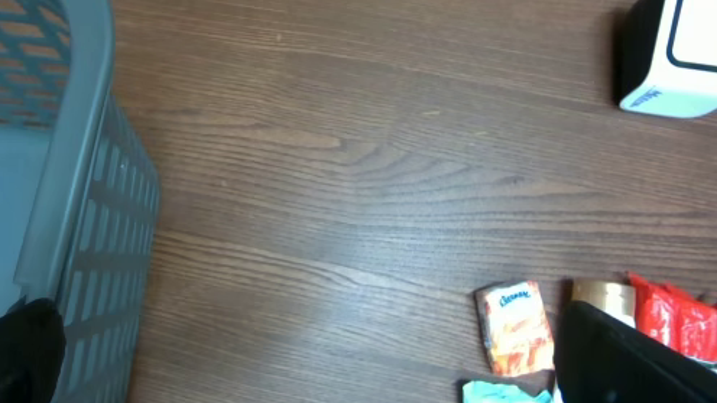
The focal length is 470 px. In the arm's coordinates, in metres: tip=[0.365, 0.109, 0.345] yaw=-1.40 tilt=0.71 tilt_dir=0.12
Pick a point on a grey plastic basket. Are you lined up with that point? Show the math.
Grey plastic basket: at (0, 185)
Spot straight below the gripper: (283, 293)
Offset right in the image ≈ -0.261 m
Offset up in the image ≈ 0.092 m
Image right, in the arm's axes = (cos(yaw), sin(yaw)) = (cos(-1.40), sin(-1.40)) = (0.170, -0.985)
Image up, in the arm's axes = (-sin(yaw), cos(yaw)) = (0.985, 0.170)
Move = offset right * image right + offset up * image up = -0.261 * (0.170, -0.985) + 0.092 * (0.985, 0.170) = (0.046, 0.273) m
New position = tip + move = (0.365, 0.109) + (0.046, 0.273) = (0.411, 0.382) m
Length of the move = sqrt(0.046^2 + 0.273^2) = 0.277 m
Lined up (within 0.02 m)? 0.277 >= 0.02, so no
